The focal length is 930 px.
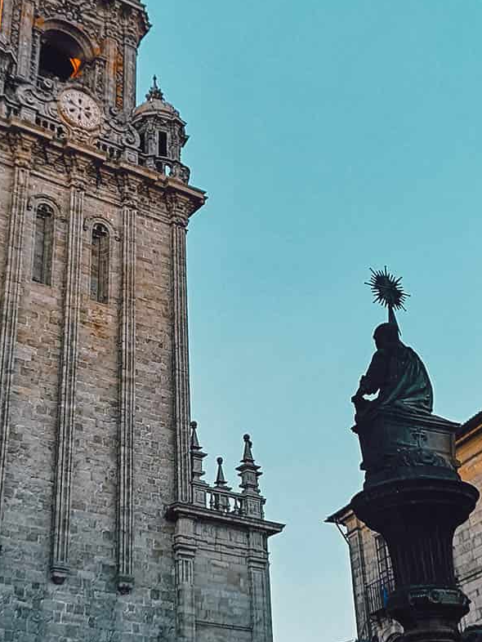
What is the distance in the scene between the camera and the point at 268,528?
94.0 feet

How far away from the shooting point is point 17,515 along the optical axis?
24.4 meters

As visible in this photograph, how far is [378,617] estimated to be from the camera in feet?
92.1

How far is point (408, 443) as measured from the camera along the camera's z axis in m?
10.3

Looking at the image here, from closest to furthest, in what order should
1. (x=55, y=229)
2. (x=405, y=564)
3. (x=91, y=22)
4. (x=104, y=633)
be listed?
(x=405, y=564) → (x=104, y=633) → (x=55, y=229) → (x=91, y=22)

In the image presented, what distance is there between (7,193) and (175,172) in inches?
278

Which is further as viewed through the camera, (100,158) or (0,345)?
(100,158)

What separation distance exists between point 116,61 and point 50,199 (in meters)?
9.01

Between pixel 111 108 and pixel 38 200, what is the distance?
619 cm

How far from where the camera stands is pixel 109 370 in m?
28.4

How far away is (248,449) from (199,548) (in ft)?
14.5

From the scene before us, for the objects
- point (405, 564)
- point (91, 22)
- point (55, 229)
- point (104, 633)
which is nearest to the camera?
point (405, 564)

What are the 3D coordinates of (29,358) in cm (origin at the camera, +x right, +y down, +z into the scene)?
(-619, 111, 2685)

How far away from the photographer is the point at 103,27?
36.8 meters

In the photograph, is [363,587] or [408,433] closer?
[408,433]

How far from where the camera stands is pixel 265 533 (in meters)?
28.7

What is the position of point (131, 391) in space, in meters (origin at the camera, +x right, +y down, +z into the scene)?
(-3.34, 2.15, 28.27)

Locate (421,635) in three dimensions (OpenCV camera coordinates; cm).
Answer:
(172, 300, 900)

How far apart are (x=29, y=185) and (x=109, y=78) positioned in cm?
812

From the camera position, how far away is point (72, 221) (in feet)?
98.1

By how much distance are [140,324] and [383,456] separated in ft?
66.7

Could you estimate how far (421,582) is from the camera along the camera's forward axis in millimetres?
9360

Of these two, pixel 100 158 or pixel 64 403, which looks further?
pixel 100 158
